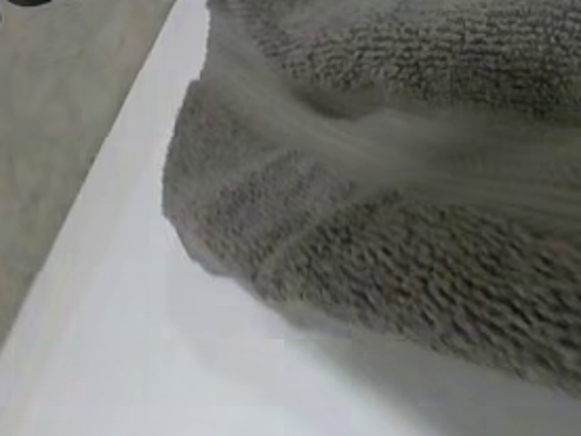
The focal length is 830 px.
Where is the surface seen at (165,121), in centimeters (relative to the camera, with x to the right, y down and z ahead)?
(-8.3, -6.4, 54.9)

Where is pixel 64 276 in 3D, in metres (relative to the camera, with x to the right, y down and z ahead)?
(-0.161, 0.042, 0.587)

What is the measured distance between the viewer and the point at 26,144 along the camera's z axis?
64.0cm

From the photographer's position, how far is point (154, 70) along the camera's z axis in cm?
63.5

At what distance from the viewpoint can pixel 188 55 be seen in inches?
22.87

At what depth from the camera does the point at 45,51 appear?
637mm

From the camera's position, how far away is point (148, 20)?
666mm

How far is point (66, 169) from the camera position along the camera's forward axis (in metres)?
0.66

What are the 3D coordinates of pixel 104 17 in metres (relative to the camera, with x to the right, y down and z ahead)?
(-0.146, -0.157, 0.653)

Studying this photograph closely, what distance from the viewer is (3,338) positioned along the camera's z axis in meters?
0.65

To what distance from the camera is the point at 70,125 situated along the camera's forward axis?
653mm

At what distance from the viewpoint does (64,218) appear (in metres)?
0.66
